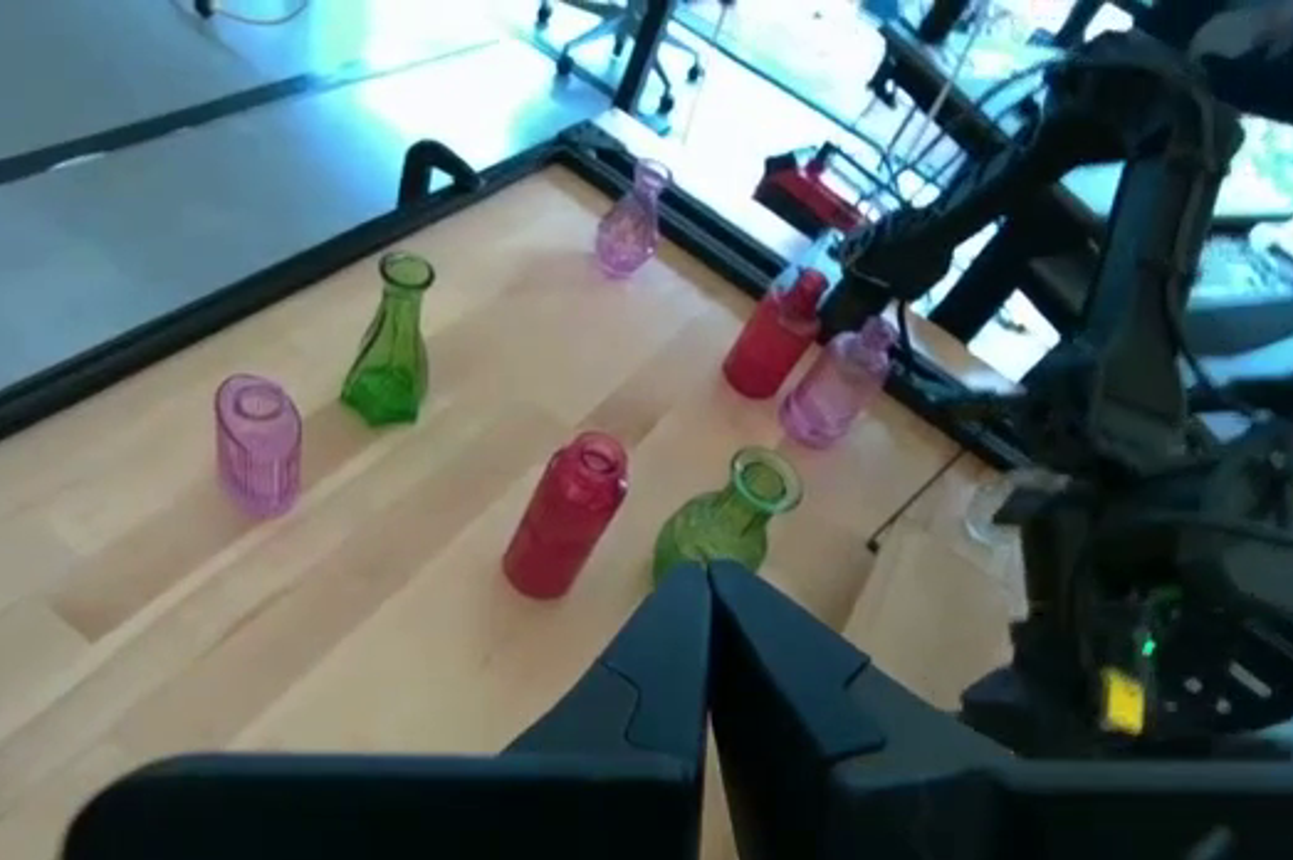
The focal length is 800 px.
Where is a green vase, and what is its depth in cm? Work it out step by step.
Pixel: (713, 530)
Edge pixels: (697, 498), (760, 561)
Span in the image = sqrt((760 - 697)^2 + (561 - 498)^2) = 89 px
Physical span ≈ 6.0 cm
Depth = focal length * physical span / span in the image = 800 * 6.0 / 89 = 53.9 cm
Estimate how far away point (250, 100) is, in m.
2.148
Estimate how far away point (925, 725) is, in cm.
6.3
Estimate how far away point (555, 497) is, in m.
0.481
